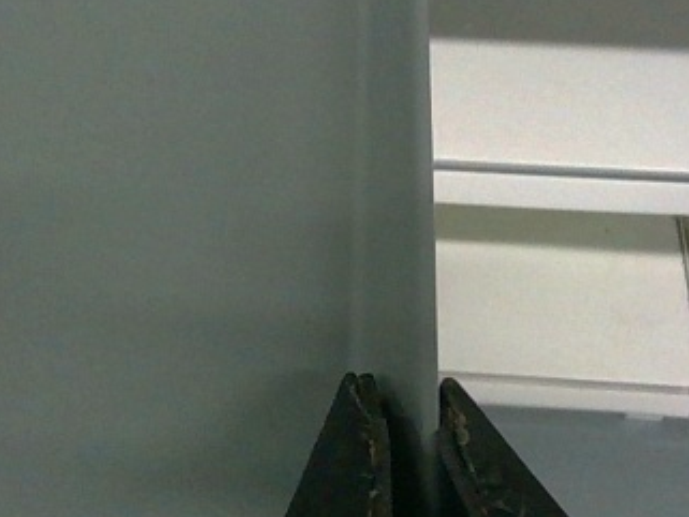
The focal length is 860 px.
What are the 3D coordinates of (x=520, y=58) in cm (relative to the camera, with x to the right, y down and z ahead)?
(13.3, -15.2, 64.5)

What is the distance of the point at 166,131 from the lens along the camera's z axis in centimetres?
12.5

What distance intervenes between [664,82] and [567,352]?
285 millimetres

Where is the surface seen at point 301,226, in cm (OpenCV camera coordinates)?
(-0.6, -0.5, 11.7)

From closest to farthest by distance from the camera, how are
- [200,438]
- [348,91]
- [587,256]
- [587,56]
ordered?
[200,438]
[348,91]
[587,56]
[587,256]

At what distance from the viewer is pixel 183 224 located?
4.63 inches

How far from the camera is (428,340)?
0.10 metres

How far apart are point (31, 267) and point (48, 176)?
0.047ft

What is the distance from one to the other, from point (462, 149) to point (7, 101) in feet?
1.64

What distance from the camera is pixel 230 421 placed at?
107mm

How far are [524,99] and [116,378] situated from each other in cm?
55.8

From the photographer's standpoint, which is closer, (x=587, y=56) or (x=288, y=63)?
(x=288, y=63)

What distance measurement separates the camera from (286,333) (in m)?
0.11

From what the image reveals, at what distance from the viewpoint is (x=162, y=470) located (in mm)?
104

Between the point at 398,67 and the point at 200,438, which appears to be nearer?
the point at 200,438

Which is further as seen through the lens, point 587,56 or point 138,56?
point 587,56

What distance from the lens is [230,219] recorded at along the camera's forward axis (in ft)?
0.39

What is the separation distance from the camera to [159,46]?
0.432ft

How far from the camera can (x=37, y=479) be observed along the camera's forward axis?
0.10 meters

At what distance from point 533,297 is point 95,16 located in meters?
0.74

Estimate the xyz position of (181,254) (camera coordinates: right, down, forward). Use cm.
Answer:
(-2.2, -0.1, 11.5)

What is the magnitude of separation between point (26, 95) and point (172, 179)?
0.093ft

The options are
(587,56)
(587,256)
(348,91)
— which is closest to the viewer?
(348,91)
